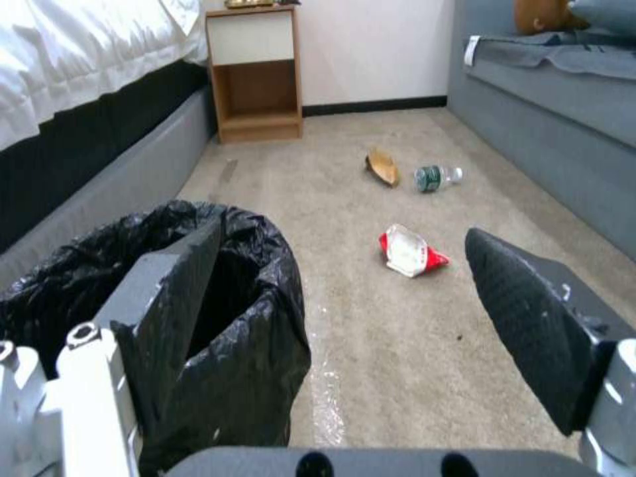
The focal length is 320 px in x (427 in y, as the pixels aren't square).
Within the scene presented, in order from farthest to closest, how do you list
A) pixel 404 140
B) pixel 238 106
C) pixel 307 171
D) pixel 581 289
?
pixel 238 106 → pixel 404 140 → pixel 307 171 → pixel 581 289

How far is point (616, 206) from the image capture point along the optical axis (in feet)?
2.519

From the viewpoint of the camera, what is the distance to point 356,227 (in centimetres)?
93.3

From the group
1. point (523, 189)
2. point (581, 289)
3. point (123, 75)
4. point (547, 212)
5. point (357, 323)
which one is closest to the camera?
point (581, 289)

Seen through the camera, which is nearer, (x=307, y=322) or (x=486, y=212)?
(x=307, y=322)

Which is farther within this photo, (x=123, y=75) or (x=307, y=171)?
(x=307, y=171)

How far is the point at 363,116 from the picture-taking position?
1.794 metres

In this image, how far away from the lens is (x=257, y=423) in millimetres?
276

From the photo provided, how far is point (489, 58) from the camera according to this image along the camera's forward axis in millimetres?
1290

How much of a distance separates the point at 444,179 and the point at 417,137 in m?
0.438

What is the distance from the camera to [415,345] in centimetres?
61.4

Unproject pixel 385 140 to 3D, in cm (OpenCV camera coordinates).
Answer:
(30.3, -33.9, 147.4)

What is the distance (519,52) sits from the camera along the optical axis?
3.584ft

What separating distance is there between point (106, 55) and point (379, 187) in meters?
0.822

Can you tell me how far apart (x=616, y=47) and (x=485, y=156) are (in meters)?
0.451

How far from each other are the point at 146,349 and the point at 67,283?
1.131 ft

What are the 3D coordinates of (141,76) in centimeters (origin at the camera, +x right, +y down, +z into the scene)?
(-51.1, -35.3, 92.7)

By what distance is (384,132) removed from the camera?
1573 mm

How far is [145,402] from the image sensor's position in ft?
0.280

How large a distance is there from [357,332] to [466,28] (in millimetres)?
1452

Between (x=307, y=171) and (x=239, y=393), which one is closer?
(x=239, y=393)

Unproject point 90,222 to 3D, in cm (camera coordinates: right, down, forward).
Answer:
(-51.8, -2.9, 72.9)

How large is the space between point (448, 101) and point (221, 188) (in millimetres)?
1319
